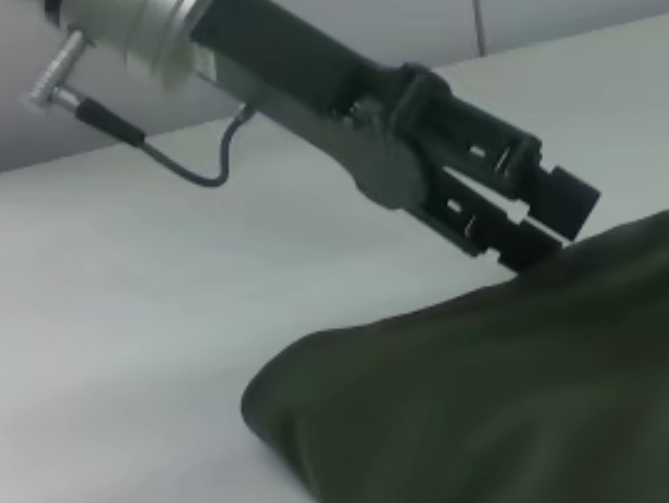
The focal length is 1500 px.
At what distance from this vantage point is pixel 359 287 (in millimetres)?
641

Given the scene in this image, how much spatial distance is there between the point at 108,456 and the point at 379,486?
116 millimetres

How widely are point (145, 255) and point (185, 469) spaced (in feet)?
0.645

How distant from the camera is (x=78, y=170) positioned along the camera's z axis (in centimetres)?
83.3

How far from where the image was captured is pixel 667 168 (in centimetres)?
69.8

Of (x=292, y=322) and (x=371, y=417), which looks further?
(x=292, y=322)

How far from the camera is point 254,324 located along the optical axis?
0.626 m

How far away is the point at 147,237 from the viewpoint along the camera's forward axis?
2.400 ft

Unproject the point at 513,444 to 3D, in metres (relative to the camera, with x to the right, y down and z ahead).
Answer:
(0.059, 0.063, 0.494)

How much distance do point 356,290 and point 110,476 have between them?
0.147 meters

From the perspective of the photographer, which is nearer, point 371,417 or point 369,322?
point 371,417

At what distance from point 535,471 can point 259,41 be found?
0.177 meters

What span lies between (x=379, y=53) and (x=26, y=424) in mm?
393

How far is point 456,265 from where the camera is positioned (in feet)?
2.116

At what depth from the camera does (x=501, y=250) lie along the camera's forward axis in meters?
0.587

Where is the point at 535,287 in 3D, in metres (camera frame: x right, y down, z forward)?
(0.080, 0.014, 0.591)

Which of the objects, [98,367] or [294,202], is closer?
[98,367]

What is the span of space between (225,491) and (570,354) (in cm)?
13.3

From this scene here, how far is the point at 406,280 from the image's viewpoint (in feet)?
2.103

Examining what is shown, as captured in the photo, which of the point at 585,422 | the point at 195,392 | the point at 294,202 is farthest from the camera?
the point at 294,202

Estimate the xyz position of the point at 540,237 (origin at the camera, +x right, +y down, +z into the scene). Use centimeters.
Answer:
(8.1, -0.5, 58.6)

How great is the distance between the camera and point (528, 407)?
0.511 metres

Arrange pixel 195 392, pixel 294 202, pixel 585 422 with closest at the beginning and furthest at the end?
pixel 585 422 < pixel 195 392 < pixel 294 202
